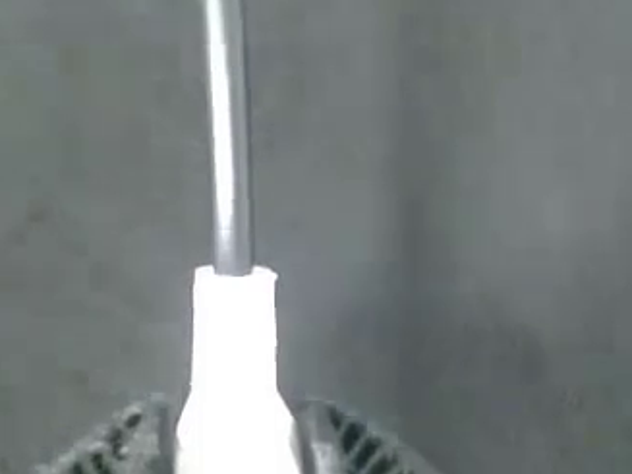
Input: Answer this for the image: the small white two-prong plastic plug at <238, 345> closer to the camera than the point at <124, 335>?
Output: Yes.
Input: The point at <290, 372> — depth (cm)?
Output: 16.3
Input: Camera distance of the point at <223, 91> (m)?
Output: 0.110
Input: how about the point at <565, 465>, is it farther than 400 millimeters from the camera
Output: No.
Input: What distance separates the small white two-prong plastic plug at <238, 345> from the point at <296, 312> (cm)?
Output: 5.4
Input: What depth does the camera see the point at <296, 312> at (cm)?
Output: 16.5
